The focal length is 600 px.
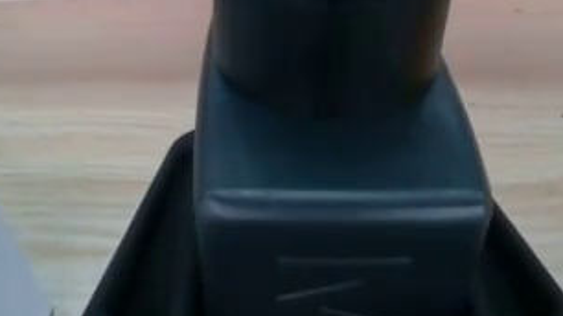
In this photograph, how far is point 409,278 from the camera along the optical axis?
77 millimetres

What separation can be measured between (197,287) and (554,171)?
0.754ft

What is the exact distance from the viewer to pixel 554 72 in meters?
0.332

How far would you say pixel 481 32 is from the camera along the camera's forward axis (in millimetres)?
375

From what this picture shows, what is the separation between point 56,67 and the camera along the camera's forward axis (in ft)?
1.275

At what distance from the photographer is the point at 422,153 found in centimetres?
7.5

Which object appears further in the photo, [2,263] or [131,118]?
[131,118]

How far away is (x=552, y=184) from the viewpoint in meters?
0.267

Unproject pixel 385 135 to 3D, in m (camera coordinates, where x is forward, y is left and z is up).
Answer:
(0.077, -0.013, 0.003)

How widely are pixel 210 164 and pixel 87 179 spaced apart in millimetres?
241

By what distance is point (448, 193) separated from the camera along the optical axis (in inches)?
2.83

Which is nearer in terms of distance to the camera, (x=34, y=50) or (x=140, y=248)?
(x=140, y=248)

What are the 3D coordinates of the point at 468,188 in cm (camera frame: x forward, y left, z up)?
(7.3, -2.2, -0.4)

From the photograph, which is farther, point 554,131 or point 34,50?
point 34,50

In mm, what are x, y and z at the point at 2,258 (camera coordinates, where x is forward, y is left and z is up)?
(189, 91, -33)

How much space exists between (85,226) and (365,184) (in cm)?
22.5

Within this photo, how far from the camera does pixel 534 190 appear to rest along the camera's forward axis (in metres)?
0.265

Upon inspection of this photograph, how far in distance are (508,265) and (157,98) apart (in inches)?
11.14

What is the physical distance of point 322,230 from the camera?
0.072 meters

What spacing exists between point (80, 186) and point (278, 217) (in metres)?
0.245

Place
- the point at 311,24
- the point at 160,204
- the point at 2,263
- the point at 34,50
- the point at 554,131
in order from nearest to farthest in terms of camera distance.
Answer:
1. the point at 311,24
2. the point at 160,204
3. the point at 2,263
4. the point at 554,131
5. the point at 34,50

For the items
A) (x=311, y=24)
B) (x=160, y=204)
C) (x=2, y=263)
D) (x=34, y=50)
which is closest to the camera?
(x=311, y=24)

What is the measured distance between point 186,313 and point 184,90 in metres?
0.281
